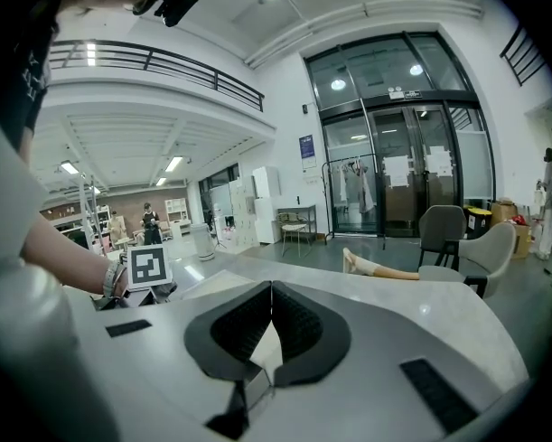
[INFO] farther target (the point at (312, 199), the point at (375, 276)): the point at (312, 199)
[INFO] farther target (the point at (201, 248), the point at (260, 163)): the point at (260, 163)
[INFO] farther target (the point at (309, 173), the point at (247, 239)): the point at (247, 239)
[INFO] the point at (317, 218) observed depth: 264 cm
